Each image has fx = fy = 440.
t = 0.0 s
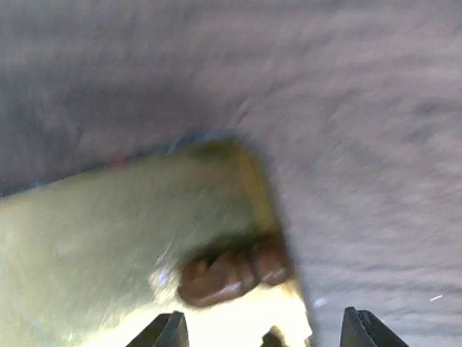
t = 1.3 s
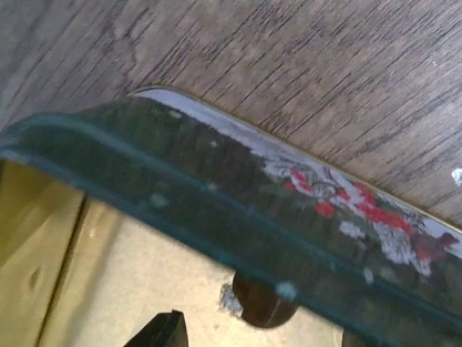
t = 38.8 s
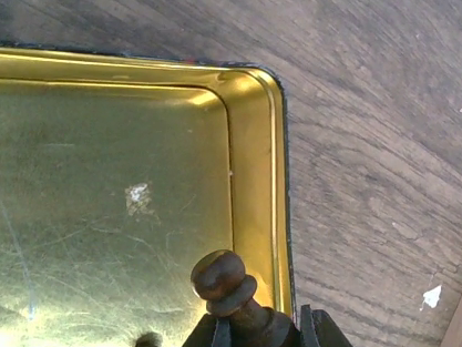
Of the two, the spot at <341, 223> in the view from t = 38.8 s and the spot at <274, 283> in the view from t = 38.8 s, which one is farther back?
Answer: the spot at <341, 223> in the view from t = 38.8 s
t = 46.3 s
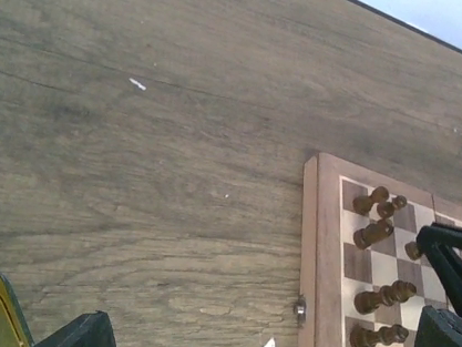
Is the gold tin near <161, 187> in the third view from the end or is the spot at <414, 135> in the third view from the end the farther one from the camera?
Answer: the spot at <414, 135> in the third view from the end
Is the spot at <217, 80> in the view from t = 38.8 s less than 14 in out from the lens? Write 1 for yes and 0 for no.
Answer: 1
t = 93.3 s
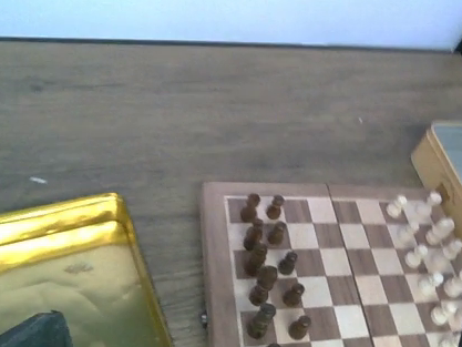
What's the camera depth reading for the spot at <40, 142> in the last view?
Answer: approx. 19.5 in
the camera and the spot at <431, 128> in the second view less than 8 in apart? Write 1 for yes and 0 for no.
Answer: 1
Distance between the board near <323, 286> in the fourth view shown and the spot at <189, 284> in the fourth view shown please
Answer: approx. 4.1 in
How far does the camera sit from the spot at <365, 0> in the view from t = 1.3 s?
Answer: approx. 3.5 in
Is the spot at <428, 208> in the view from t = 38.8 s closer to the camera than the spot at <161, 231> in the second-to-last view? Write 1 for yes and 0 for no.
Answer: 1
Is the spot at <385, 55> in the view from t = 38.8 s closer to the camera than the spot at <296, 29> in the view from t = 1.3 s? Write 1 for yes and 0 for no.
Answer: 0
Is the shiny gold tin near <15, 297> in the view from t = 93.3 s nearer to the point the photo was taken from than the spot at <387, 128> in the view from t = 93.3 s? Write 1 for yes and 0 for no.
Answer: 1
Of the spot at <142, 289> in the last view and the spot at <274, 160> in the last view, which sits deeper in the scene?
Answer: the spot at <274, 160> in the last view
